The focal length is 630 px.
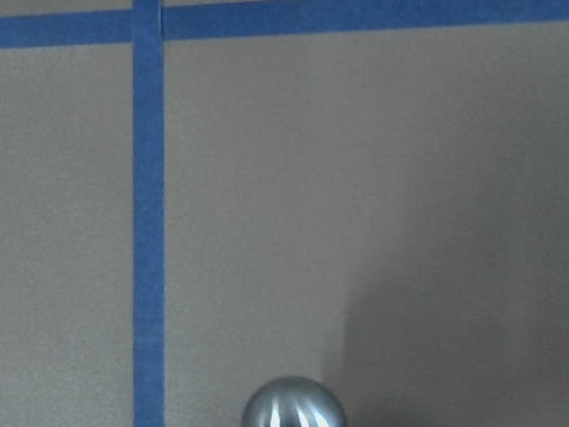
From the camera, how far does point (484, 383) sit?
0.170 meters

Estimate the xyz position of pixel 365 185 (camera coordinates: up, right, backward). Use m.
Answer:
(0.008, 0.022, -0.172)

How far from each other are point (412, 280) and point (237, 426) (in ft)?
0.217

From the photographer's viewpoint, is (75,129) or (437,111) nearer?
(437,111)

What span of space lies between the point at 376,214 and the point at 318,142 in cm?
2.5

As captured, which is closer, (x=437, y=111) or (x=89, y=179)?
(x=437, y=111)

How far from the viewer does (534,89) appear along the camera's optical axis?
0.162 meters

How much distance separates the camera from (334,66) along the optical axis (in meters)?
0.171

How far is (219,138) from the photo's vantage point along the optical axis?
179 mm

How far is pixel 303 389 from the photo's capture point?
148 millimetres

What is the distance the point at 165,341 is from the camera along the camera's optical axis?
0.187 meters

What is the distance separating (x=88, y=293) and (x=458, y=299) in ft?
0.354

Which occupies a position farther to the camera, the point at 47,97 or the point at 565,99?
the point at 47,97

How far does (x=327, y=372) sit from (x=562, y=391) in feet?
0.197

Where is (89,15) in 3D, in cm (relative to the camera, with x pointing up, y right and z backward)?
(5.9, -5.8, -18.3)

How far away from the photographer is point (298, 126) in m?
0.174

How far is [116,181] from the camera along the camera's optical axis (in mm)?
186

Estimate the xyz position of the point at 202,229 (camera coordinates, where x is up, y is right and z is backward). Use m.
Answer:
(-0.005, -0.024, -0.182)

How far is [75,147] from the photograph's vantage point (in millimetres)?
188

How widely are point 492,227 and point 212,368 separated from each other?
0.087m

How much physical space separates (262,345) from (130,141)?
7.1 centimetres
